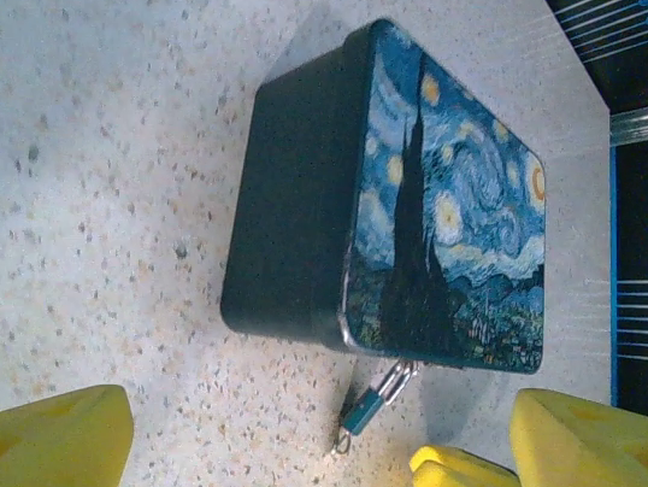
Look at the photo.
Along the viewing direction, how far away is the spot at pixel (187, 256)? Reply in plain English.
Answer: It's roughly 0.195 m from the lens.
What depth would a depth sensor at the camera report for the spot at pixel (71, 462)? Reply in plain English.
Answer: I'd estimate 0.072 m.
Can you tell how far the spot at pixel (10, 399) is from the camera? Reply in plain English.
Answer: Approximately 0.147 m.
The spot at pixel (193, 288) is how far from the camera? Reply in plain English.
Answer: Approximately 0.196 m.
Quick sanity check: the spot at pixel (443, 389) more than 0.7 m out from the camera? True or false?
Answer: False.
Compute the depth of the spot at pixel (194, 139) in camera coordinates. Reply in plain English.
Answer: Roughly 0.202 m from the viewpoint.
